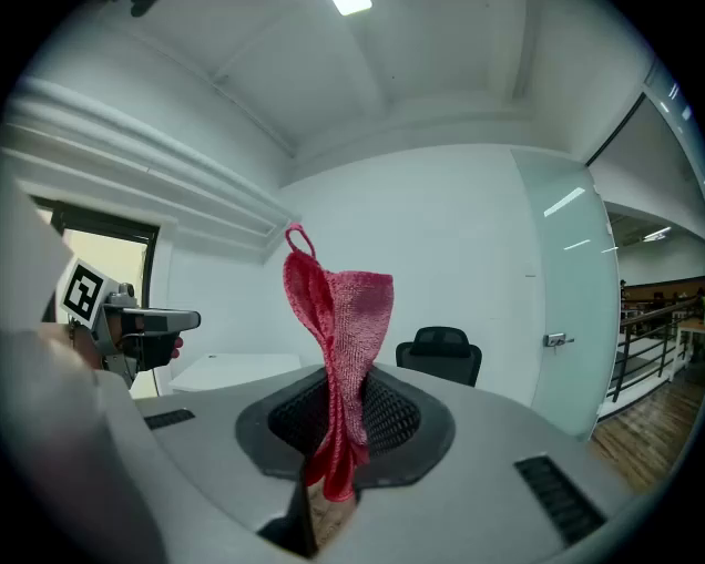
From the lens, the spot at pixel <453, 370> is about 33 inches away.
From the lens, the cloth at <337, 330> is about 4 inches away.
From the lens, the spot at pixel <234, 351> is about 53 inches away.
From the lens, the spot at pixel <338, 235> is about 53 inches away.
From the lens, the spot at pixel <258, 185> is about 60 inches away.
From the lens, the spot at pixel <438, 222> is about 42 inches away.
